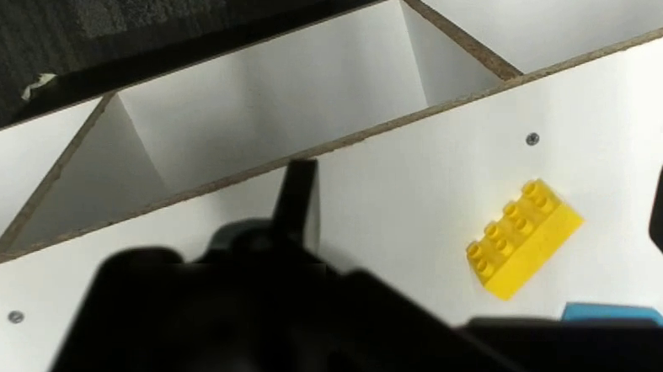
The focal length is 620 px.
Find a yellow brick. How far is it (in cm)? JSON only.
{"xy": [523, 237], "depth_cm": 39.2}
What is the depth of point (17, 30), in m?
1.128
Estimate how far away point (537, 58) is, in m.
0.724
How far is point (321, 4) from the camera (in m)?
1.203
